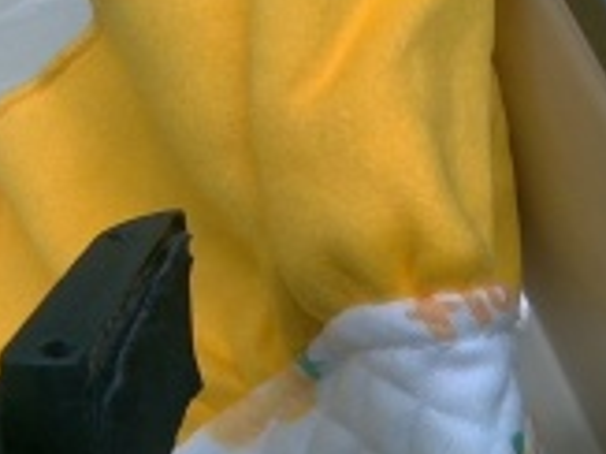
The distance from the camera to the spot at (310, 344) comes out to 4.9 inches.
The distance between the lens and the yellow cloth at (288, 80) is 4.4 inches.
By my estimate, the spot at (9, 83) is 8.7 inches from the camera.
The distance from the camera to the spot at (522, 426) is 4.2 inches.
